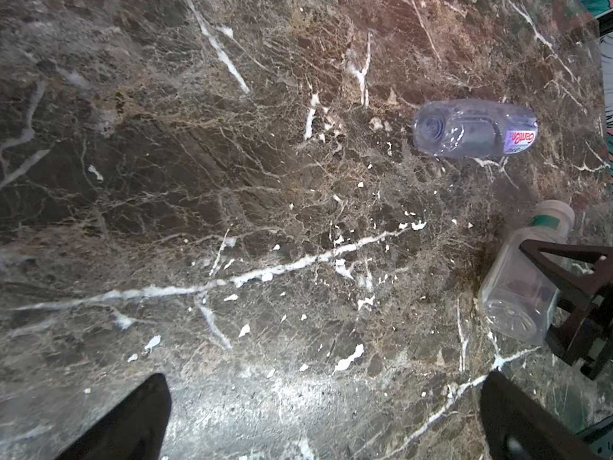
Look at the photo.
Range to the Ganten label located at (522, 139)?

12.7 inches

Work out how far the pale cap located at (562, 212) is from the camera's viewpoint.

13.8 inches

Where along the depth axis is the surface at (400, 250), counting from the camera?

11.6 inches

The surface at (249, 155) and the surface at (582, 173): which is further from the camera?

The surface at (582, 173)

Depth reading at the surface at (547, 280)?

11.7 inches

